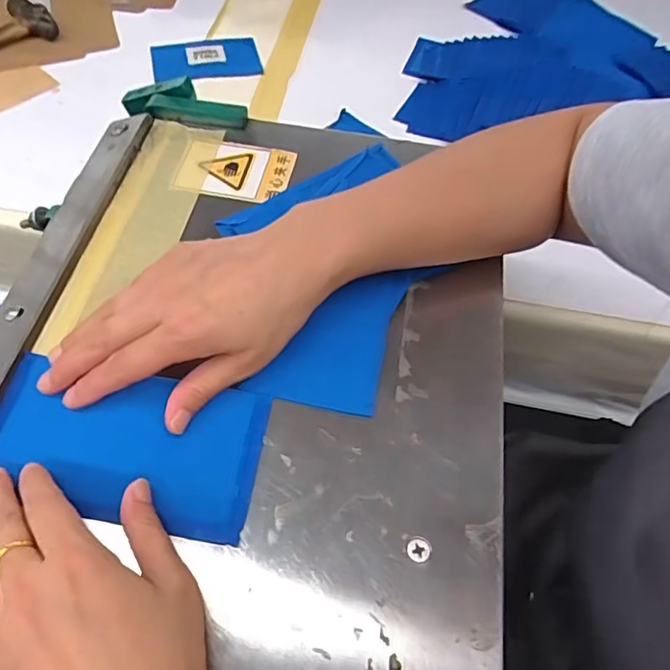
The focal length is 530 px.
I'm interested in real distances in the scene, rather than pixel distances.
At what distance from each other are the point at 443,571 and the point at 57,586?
0.587 ft

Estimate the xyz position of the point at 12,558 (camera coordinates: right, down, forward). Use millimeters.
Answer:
(-133, 92, 204)

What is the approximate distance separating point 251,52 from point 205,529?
26.48 inches

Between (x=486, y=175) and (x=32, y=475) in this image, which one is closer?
(x=32, y=475)

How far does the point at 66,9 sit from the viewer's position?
2.627 feet

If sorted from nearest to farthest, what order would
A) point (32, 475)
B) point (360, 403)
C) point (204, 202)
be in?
point (32, 475) → point (360, 403) → point (204, 202)

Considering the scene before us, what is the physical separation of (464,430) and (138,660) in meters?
0.199

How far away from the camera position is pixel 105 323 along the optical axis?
28.2cm

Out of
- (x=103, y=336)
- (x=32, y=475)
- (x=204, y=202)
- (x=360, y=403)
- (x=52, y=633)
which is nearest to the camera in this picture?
(x=52, y=633)

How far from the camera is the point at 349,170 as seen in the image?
0.386m

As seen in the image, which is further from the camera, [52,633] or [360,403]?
[360,403]

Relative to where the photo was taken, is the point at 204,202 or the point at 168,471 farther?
the point at 204,202

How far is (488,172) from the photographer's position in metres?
0.328

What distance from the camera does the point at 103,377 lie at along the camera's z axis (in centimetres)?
27.6

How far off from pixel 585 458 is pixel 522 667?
199mm

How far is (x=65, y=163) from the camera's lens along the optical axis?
0.593 meters

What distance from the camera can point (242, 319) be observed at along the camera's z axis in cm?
27.3

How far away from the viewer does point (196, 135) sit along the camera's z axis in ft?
1.403

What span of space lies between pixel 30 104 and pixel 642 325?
2.382ft

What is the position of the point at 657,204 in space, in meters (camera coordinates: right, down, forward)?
(0.162, -0.065, 0.285)

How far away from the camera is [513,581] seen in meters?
0.454

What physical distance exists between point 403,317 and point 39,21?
709 millimetres

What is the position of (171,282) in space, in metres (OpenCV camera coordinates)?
(-0.086, -0.027, 0.274)
